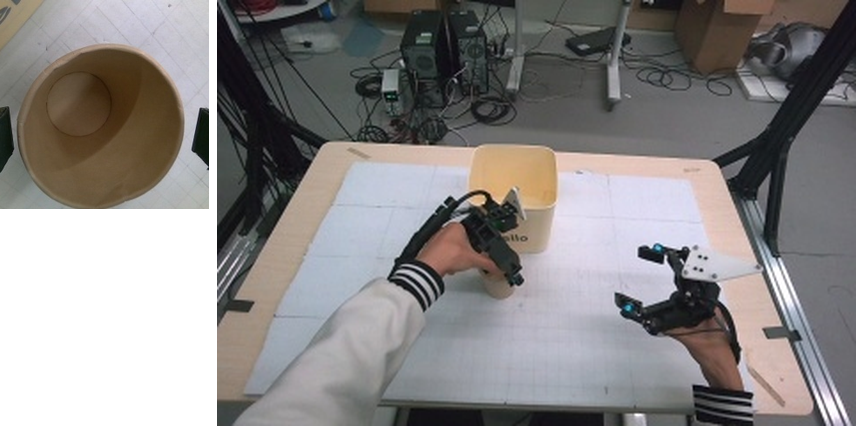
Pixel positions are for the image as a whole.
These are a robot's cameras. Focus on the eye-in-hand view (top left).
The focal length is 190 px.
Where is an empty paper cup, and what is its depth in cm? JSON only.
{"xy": [99, 126], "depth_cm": 16.3}
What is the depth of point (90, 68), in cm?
13.9
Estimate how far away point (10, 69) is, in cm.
14.5
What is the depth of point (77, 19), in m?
0.15
